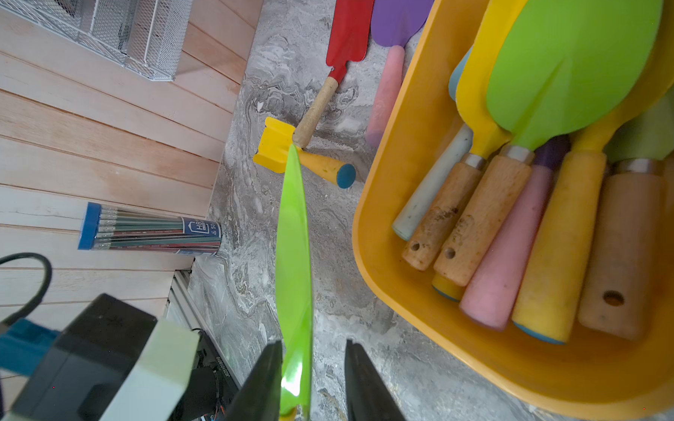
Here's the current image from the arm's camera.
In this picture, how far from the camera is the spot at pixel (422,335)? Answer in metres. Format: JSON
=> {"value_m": 0.222}
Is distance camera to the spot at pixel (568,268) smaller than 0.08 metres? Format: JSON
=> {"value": false}
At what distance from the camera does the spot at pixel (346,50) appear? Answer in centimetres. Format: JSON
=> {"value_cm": 32.5}
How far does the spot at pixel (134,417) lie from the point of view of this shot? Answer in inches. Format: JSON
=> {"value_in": 3.0}
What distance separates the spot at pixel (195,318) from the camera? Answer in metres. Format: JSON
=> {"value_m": 0.495}
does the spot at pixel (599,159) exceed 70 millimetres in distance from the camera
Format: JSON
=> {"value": true}
